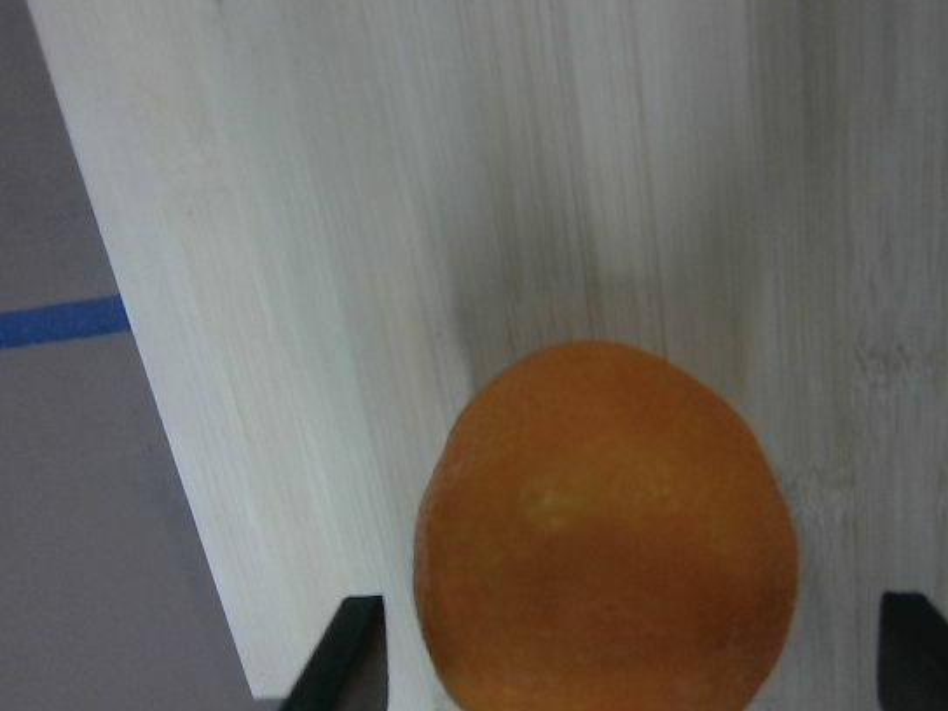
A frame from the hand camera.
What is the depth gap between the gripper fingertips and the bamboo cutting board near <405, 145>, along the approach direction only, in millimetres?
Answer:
The bamboo cutting board near <405, 145> is 27 mm ahead.
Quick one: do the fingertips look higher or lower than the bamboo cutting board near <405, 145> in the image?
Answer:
The fingertips are lower in the image.
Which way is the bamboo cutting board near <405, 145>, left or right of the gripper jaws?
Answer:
It's left for the bamboo cutting board near <405, 145>.
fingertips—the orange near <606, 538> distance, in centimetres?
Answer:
The fingertips are 4.2 cm from the orange near <606, 538>.
